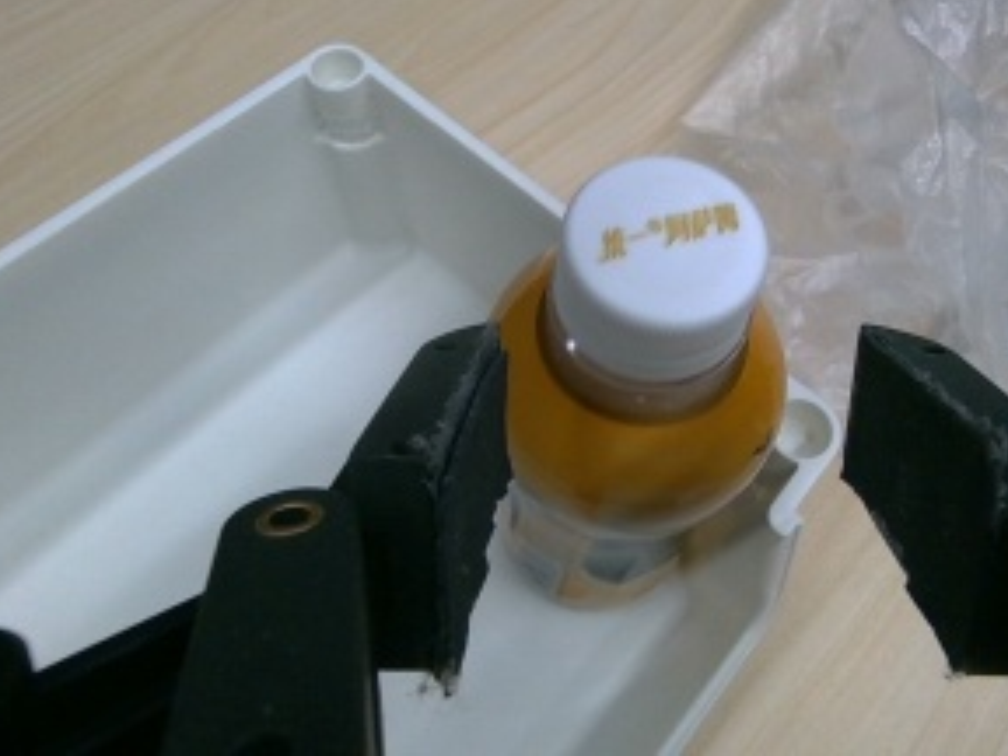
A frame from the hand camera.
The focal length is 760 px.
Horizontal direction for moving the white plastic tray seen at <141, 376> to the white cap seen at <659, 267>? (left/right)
Right

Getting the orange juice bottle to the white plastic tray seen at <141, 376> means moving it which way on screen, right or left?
Left

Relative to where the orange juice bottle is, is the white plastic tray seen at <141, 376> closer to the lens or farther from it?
Farther

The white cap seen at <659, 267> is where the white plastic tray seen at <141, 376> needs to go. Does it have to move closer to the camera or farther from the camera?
Closer

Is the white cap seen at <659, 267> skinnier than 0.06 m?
Yes

